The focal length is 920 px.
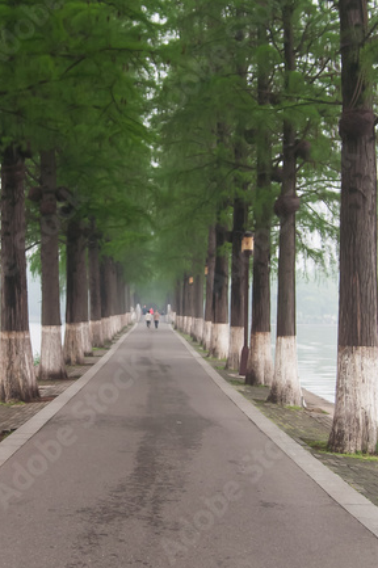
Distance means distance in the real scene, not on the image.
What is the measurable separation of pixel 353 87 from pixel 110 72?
3740 mm

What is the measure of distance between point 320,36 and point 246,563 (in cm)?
1344

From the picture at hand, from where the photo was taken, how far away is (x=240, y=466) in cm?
1089

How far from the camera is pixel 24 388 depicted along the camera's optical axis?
18.1 metres

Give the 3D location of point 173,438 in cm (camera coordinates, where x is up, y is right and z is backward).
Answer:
(-220, -22, -1305)

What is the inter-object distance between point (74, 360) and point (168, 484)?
20.6 metres

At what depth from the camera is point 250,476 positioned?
10241 millimetres

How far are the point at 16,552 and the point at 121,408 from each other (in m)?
10.0

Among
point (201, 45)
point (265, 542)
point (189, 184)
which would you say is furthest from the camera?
point (189, 184)

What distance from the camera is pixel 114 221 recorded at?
3013 cm

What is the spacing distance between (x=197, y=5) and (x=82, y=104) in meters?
7.79

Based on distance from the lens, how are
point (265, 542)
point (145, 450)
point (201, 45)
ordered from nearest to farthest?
point (265, 542), point (145, 450), point (201, 45)

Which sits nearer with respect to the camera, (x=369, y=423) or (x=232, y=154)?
(x=369, y=423)

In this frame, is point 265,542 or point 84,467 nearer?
point 265,542

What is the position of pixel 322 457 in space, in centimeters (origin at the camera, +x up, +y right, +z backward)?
(-224, 171, -1206)

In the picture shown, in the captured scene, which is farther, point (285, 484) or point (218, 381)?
point (218, 381)

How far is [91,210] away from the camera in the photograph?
27.7 metres

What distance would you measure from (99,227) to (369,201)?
22.0 m

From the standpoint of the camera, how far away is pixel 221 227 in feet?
116

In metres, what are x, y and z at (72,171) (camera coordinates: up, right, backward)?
(2.99, -3.08, -24.02)

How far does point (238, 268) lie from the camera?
27.1m

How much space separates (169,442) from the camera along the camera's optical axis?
41.5 ft

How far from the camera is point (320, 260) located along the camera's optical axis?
2474cm
